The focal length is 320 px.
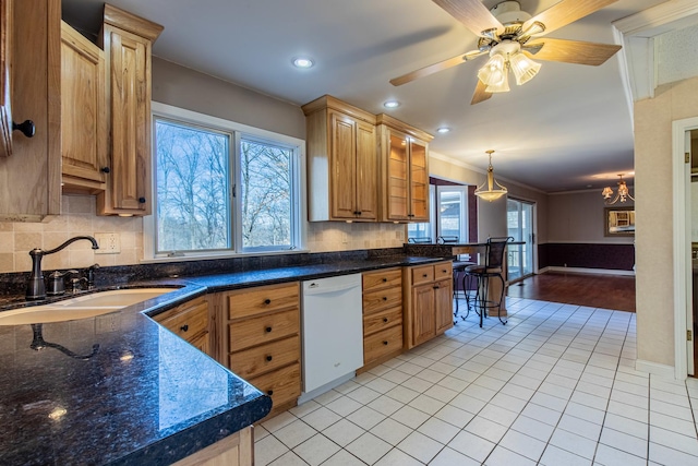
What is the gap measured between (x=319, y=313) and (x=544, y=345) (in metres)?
2.56

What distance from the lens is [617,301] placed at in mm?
5324

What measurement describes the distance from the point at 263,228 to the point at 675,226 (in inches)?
131

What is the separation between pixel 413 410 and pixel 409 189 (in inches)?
91.2

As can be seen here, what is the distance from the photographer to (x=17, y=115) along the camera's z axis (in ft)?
2.47

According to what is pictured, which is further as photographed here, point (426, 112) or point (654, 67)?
point (426, 112)

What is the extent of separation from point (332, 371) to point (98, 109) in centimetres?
219

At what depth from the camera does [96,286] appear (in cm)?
176

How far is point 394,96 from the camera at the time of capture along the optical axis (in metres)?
2.85

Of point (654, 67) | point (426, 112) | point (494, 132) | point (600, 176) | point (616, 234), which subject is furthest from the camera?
point (616, 234)

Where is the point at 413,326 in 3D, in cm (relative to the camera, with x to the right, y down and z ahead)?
(63, 91, 307)

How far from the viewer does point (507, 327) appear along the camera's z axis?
156 inches

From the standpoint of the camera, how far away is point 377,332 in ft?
9.20

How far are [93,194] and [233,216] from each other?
915 mm

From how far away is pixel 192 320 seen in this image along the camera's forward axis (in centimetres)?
163

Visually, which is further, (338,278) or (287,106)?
(287,106)

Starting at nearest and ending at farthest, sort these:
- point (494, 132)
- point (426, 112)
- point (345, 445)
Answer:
point (345, 445) < point (426, 112) < point (494, 132)

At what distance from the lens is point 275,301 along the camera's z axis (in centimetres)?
208

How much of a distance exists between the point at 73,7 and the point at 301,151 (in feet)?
5.68

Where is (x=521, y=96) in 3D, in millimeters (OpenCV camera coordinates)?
(1554, -1226, 2844)

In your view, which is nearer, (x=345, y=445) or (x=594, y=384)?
(x=345, y=445)

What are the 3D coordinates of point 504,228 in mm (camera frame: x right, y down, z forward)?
(3306, -93, 6727)

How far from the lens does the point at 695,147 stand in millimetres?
3387
